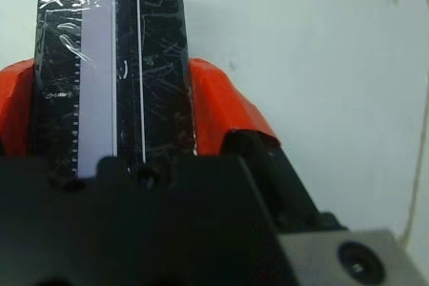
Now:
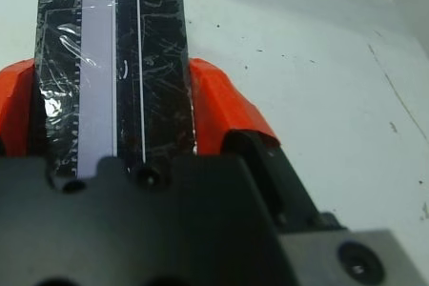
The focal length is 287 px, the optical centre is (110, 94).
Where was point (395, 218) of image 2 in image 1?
[358, 8]
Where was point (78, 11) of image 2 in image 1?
moved
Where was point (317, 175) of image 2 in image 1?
out of view
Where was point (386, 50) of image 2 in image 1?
out of view
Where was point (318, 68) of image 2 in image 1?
out of view
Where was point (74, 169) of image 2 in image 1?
moved
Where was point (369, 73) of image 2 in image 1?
out of view
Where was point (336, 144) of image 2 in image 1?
out of view
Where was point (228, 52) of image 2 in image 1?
out of view
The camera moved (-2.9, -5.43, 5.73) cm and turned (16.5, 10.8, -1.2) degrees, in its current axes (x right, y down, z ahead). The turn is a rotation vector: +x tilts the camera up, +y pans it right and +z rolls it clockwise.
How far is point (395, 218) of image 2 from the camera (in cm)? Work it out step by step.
Same point in image 1: (358, 8)
Lens distortion: too large to triangulate
Estimated depth: about 13.2 cm
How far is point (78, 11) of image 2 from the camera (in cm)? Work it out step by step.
Same point in image 1: it moved, so can't triangulate
Estimated depth: about 12.3 cm
